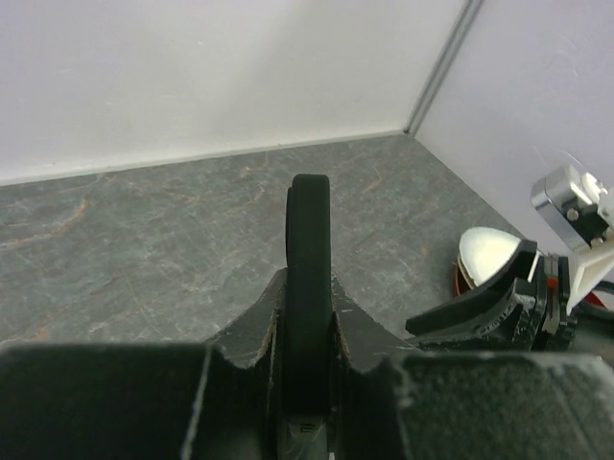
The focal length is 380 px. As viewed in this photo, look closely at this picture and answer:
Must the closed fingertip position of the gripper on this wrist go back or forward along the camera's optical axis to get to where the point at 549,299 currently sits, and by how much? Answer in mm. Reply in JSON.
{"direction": "forward", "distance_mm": 65}

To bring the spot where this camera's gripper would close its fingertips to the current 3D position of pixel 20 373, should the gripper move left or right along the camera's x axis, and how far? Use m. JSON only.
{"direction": "left", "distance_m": 0.024}

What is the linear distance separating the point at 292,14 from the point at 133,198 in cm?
40.1

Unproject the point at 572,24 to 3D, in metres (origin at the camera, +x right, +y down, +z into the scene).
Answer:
(0.472, -0.377, 0.676)

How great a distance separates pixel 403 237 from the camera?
687 millimetres

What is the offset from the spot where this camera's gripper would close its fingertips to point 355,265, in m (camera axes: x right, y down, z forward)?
(0.071, 0.037, 0.460)

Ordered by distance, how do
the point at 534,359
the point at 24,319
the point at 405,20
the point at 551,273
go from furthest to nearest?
the point at 405,20 > the point at 24,319 > the point at 551,273 > the point at 534,359

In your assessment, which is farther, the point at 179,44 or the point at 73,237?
the point at 179,44

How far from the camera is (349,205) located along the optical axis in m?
0.711

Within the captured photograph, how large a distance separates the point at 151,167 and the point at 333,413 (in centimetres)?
64.1

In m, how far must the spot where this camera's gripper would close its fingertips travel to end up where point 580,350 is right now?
0.176

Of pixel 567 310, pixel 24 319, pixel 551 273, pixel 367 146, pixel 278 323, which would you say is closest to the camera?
pixel 278 323

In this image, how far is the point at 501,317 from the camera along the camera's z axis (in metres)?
0.226

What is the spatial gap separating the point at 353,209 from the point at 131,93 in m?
0.418

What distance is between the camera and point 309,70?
72.6 cm

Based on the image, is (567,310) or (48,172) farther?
(48,172)

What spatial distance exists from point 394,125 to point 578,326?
0.839 metres

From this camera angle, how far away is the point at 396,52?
2.663 feet

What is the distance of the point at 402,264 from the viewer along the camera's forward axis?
63.8cm

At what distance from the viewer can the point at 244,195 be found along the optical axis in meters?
0.658

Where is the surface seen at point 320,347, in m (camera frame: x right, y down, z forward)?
(0.002, 0.029, 0.093)

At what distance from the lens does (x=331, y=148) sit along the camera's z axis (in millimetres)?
834

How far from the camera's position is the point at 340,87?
79.7cm

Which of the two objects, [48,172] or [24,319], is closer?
[24,319]

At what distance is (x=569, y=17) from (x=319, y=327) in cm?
85.4

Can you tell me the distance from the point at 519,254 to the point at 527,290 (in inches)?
1.80

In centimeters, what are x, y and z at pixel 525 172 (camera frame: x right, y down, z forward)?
(45.6, -12.7, 79.9)
